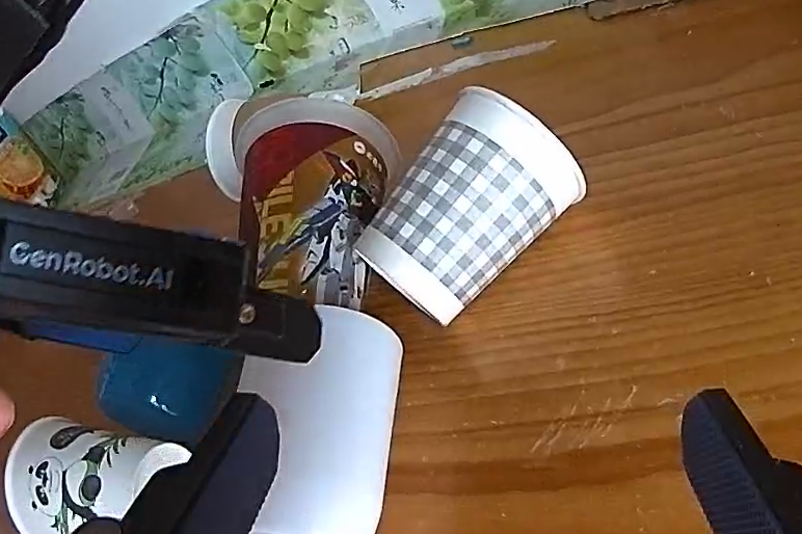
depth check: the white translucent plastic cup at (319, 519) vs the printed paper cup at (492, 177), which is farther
the printed paper cup
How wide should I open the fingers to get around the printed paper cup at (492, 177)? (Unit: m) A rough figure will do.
0.06 m
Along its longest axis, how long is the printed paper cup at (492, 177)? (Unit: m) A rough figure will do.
0.09 m
